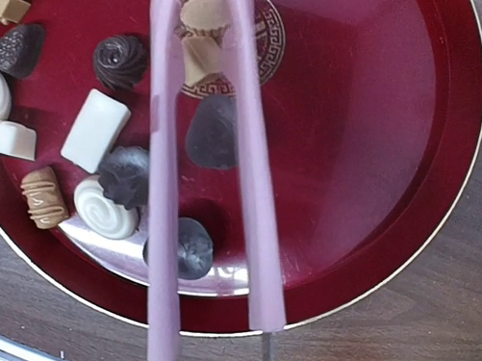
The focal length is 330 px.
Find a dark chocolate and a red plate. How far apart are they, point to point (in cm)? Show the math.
Dark chocolate: pixel (211, 137), depth ≈ 14.0 cm
Red plate: pixel (375, 92), depth ≈ 15.4 cm
Difference across the image ≈ 9.5 cm
Depth difference = 15.4 - 14.0 = 1.4 cm
Distance = sqrt(difference across the image^2 + depth difference^2) = sqrt(9.5^2 + 1.4^2) = 9.6 cm
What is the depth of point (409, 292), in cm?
18.0
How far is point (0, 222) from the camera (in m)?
0.148
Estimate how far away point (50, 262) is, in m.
0.159
